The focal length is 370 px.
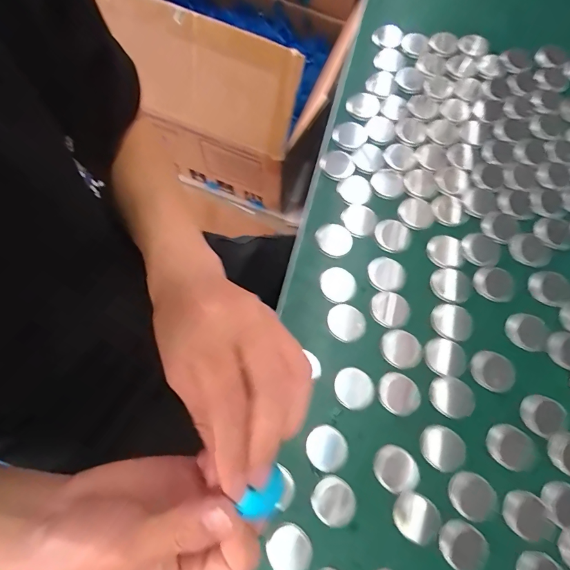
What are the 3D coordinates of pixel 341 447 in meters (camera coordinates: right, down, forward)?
(0.044, 0.126, 0.289)

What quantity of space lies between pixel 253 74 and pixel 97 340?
1.388ft

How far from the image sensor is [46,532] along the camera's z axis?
201mm

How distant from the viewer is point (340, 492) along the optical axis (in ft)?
0.908

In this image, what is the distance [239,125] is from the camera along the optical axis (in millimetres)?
602

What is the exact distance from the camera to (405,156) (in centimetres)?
36.1

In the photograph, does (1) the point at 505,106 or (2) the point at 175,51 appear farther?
(2) the point at 175,51

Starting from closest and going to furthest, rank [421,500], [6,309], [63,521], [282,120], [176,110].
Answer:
[63,521], [421,500], [6,309], [282,120], [176,110]

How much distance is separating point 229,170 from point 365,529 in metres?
0.613

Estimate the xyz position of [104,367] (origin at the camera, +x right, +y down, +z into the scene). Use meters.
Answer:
(-0.158, 0.073, 0.327)

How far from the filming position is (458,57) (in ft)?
1.302

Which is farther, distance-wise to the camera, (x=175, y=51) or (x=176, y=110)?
(x=176, y=110)

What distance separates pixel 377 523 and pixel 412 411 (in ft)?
0.282

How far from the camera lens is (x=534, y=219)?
1.136ft

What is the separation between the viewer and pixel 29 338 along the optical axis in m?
0.311

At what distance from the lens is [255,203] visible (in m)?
0.802

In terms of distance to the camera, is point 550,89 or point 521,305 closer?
point 521,305

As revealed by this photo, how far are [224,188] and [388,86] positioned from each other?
0.472 m

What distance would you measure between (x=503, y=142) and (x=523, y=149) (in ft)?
0.066

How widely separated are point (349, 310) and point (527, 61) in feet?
1.103

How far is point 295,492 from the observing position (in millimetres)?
281

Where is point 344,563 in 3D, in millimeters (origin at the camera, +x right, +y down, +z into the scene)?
(43, 201, 268)

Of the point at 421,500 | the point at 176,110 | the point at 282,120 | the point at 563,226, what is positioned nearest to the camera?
the point at 421,500
